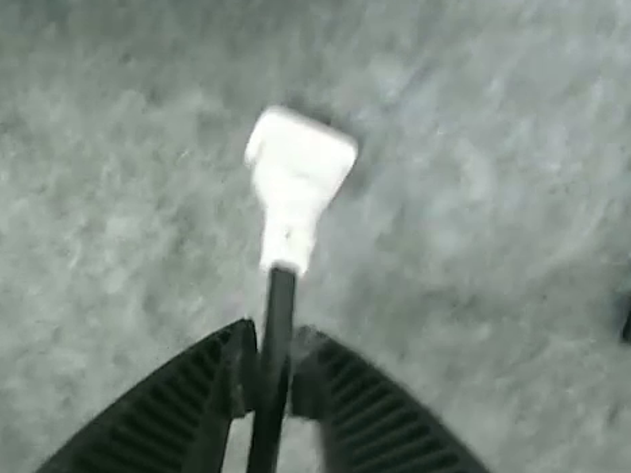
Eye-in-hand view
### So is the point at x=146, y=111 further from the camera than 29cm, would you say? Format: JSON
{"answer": false}

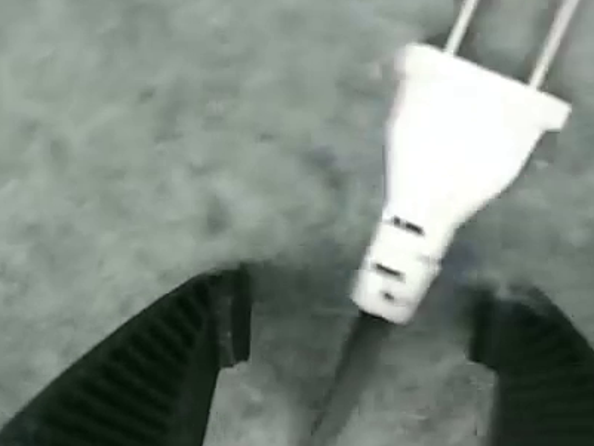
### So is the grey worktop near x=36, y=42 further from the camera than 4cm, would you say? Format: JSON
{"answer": true}

